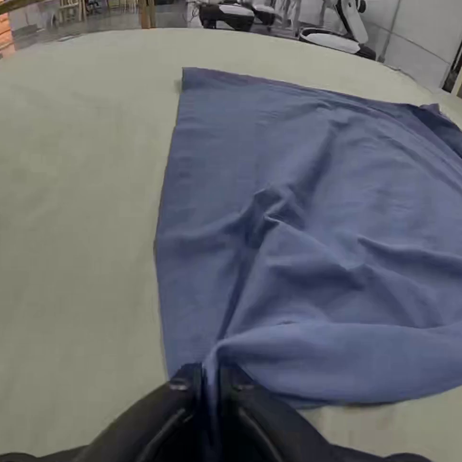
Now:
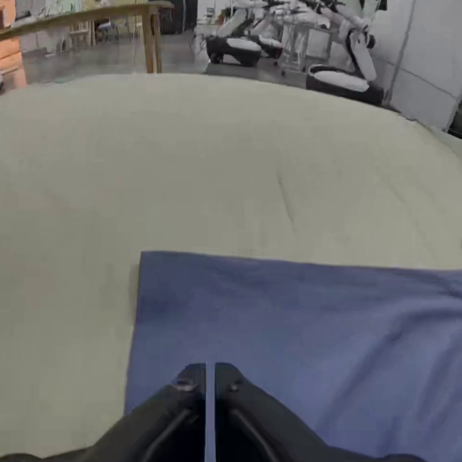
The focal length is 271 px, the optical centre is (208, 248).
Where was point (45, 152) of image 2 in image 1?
[68, 77]
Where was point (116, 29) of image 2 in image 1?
[107, 1]
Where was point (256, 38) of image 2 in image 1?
[249, 5]
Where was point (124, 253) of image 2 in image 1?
[146, 114]
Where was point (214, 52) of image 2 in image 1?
[207, 19]
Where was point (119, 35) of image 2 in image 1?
[110, 7]
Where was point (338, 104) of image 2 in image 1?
[321, 50]
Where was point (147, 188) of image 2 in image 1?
[160, 86]
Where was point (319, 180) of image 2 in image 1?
[298, 86]
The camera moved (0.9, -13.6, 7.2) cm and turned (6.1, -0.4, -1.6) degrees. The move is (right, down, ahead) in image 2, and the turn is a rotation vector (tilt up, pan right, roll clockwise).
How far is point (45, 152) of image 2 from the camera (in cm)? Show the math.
Same point in image 1: (68, 77)
Lens distortion: too large to triangulate
Estimated depth ≈ 37.6 cm
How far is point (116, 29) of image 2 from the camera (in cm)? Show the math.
Same point in image 1: (107, 1)
Lens distortion: too large to triangulate
Estimated depth ≈ 461.5 cm
